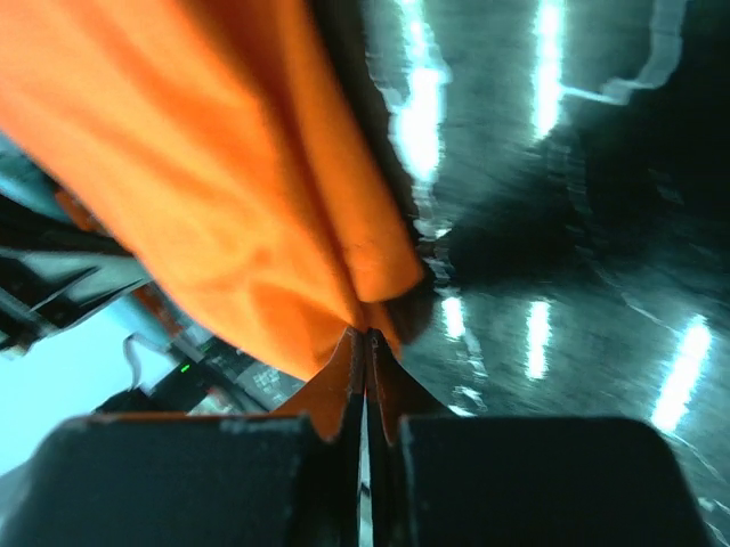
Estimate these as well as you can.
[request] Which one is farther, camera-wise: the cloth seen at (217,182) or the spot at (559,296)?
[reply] Looks like the cloth seen at (217,182).
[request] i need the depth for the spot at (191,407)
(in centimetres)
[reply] 62.3 centimetres, roughly.
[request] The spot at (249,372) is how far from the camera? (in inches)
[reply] 16.8 inches or so.
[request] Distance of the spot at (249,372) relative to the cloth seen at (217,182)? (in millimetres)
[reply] Looks like 329 millimetres.
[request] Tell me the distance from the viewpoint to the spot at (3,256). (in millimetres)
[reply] About 250 millimetres from the camera.
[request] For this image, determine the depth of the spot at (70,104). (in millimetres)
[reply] The camera is 145 millimetres from the spot at (70,104).
